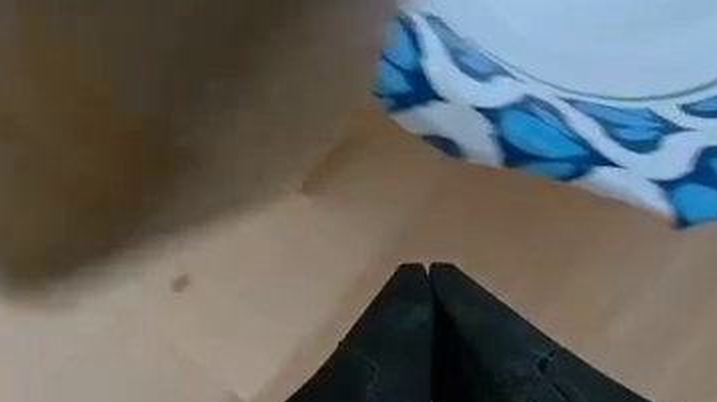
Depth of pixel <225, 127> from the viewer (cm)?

17.9

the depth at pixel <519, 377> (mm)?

68

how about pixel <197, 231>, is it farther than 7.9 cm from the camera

Yes.

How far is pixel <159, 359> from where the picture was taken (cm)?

18.0

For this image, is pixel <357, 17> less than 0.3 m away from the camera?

Yes.

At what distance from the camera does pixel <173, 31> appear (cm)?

17.7

